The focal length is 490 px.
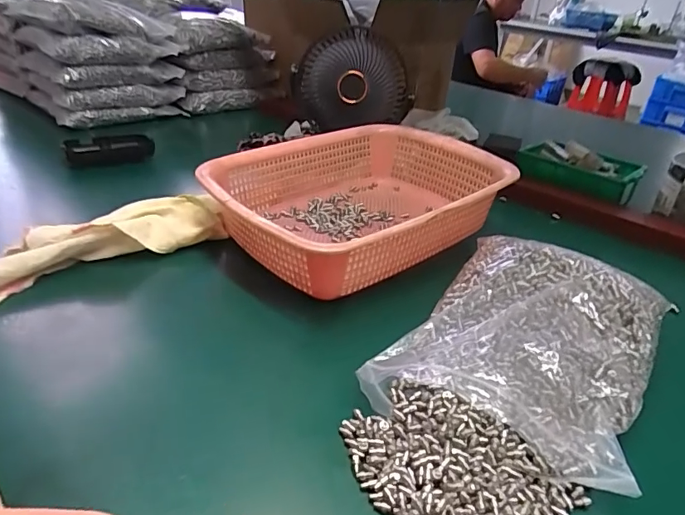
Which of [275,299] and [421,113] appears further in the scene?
[421,113]

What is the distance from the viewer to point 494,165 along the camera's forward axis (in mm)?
534

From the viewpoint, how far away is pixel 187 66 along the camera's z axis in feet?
2.855

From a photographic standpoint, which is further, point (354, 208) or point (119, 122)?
point (119, 122)

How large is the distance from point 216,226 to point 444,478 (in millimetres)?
322

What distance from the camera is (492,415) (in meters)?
0.317

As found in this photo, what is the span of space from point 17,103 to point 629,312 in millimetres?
1032

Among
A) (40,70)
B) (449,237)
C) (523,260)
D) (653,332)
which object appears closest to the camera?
(653,332)

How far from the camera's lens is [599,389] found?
1.085ft

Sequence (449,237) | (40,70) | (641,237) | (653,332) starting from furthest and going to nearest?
(40,70) → (641,237) → (449,237) → (653,332)

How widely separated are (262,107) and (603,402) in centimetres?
83.5

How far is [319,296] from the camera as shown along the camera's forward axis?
0.420 metres

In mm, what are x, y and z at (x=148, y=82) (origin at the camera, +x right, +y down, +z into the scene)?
(-330, -298, 834)

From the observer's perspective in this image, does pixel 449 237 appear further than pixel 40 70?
No

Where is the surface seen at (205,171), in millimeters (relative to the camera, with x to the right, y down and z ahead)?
(-135, -84, 480)

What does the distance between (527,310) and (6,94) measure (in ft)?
3.287

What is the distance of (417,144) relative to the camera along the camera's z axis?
0.616 meters

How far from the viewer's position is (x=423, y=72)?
2.953ft

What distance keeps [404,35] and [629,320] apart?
647mm

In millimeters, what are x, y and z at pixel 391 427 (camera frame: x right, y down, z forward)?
(31, 106, 307)

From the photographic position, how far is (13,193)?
0.954 m

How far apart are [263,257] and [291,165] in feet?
0.522

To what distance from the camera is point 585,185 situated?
0.630m
